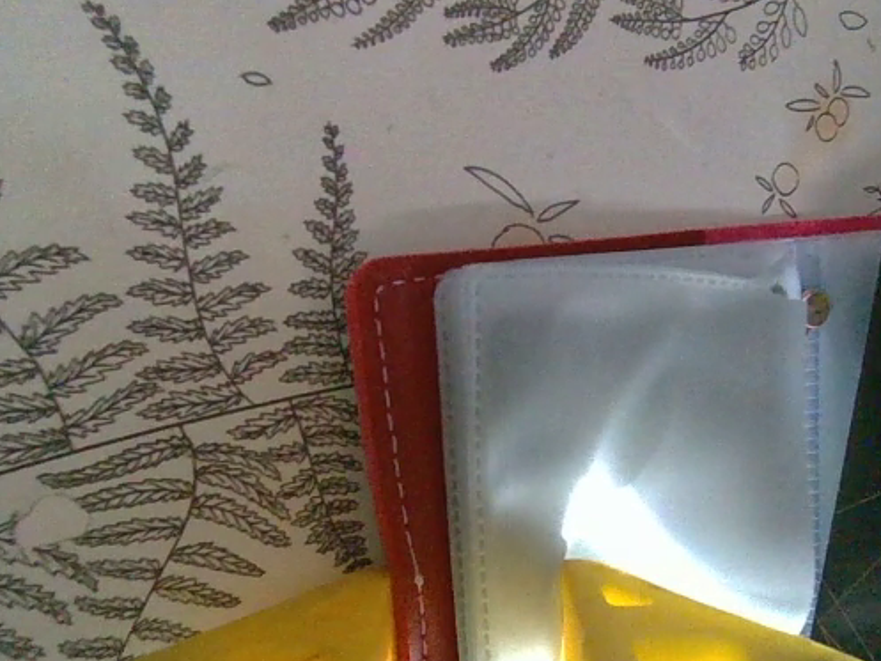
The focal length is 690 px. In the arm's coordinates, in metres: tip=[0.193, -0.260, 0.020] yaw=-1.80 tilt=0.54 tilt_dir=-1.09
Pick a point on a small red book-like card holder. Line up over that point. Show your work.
Small red book-like card holder: at (392, 289)
Where the gripper would land: (480, 601)
Offset right in the image ≈ -0.010 m
Offset up in the image ≈ 0.043 m
Image right, in the arm's axes = (cos(yaw), sin(yaw)) = (cos(-1.80), sin(-1.80)) = (-0.227, -0.974)
Image up, in the arm's axes = (-sin(yaw), cos(yaw)) = (0.974, -0.227)
Move = offset right × image right + offset up × image up = -0.010 × (-0.227, -0.974) + 0.043 × (0.974, -0.227) = (0.044, 0.000) m
Target = tip + move = (0.193, -0.260) + (0.044, 0.000) = (0.237, -0.260) m
Length of the move = √(0.044² + 0.000²) = 0.044 m
Lined up before moving (within 0.02 m)? 0.044 ≥ 0.02, so no
